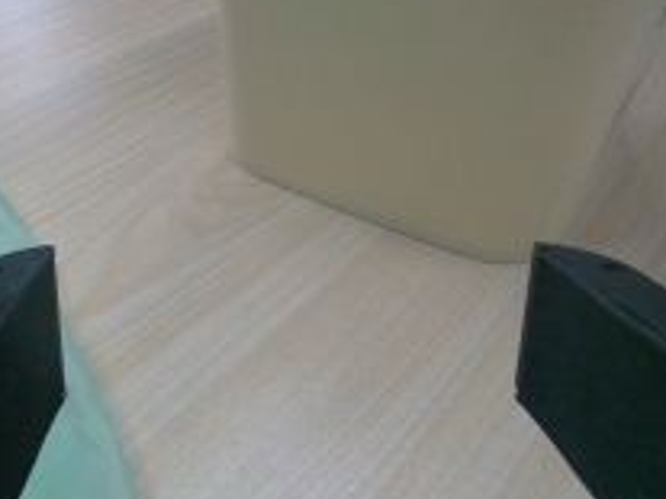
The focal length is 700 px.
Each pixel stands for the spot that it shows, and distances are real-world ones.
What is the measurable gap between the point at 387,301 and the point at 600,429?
153 millimetres

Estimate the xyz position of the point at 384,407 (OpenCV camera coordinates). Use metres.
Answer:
(0.014, 0.046, 0.207)

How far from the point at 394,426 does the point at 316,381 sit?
26 millimetres

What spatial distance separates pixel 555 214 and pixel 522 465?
0.089 metres

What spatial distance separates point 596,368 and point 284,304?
6.10 inches

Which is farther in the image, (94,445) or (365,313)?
(365,313)

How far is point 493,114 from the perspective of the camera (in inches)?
8.77

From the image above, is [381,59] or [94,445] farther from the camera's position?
[381,59]

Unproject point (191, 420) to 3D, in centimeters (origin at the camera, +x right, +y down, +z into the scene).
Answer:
(-4.1, 4.9, 19.7)

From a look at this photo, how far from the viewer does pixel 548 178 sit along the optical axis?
234 millimetres

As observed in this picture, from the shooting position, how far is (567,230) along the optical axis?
278mm

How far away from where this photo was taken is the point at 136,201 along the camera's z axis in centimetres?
27.4

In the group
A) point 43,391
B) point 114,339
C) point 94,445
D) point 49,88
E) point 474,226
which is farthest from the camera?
point 49,88

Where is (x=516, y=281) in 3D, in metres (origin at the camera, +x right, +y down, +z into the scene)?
(0.062, 0.011, 0.253)

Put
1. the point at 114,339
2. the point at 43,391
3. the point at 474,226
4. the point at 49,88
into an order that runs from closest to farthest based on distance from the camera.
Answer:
1. the point at 43,391
2. the point at 114,339
3. the point at 474,226
4. the point at 49,88

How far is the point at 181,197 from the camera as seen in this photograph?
0.910 feet

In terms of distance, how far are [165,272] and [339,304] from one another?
0.062 meters

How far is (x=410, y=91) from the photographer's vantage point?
0.759ft

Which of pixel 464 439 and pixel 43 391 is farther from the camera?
pixel 464 439

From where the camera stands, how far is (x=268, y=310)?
0.767 feet

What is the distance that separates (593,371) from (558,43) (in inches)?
5.45

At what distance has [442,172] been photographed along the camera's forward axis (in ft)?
0.802

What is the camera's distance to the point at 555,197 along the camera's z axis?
240 mm
